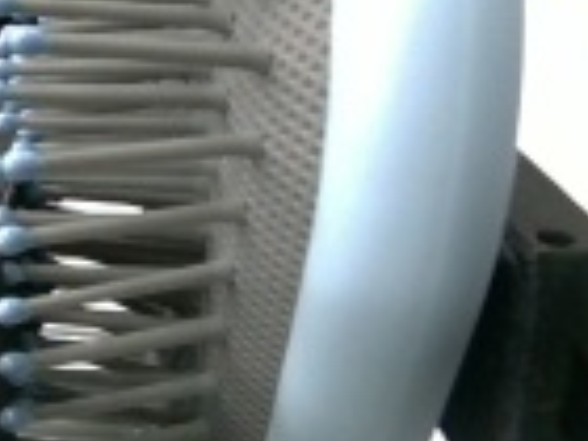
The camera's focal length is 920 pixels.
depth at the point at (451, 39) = 63 millimetres
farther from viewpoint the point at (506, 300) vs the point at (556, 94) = The point at (556, 94)
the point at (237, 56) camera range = 74 millimetres
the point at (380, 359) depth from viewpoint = 68 millimetres
